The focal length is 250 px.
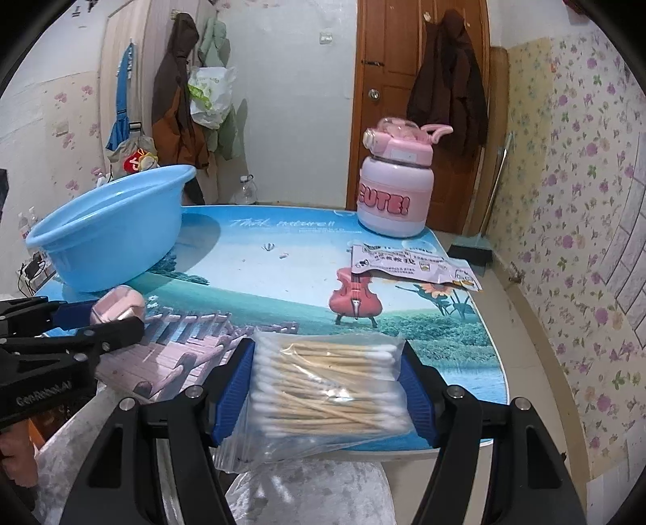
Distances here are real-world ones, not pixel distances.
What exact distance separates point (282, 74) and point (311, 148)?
22.80 inches

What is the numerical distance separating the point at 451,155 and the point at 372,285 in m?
1.596

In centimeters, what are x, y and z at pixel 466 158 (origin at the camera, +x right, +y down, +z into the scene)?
(96.8, -80.7, 132.7)

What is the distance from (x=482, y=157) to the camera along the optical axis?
1270 millimetres

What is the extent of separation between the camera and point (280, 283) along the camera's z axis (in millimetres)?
232

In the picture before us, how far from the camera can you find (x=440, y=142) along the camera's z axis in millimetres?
1264

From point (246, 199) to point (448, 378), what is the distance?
1756mm

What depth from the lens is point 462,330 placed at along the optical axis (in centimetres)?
18.8

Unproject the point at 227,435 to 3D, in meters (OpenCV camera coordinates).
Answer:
(-0.032, 0.053, 0.066)

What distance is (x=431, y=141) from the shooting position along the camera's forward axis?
0.268 m

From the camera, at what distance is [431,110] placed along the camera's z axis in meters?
1.066

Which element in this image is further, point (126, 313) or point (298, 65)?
point (298, 65)

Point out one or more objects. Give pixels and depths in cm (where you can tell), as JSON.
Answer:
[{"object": "door", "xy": [394, 89], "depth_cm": 117.5}, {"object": "printed sachet", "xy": [408, 263], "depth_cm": 25.2}, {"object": "basin", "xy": [109, 226]}, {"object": "pink case", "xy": [117, 309], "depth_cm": 12.4}]

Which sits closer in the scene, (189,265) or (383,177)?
(189,265)

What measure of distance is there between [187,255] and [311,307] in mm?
176

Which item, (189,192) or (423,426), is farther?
(189,192)

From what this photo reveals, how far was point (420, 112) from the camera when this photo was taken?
113.1cm

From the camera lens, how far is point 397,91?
1183mm
